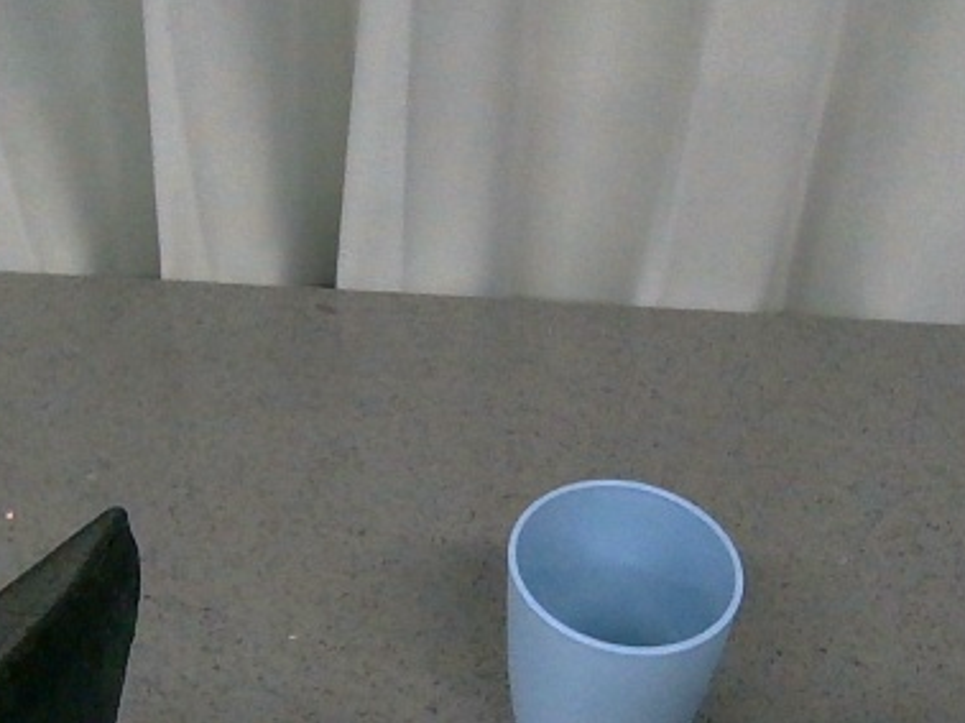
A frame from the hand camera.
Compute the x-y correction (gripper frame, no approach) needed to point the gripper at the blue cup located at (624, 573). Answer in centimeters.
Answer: 5.7 right, 20.9 down
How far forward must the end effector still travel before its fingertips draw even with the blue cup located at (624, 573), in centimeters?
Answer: 21.8
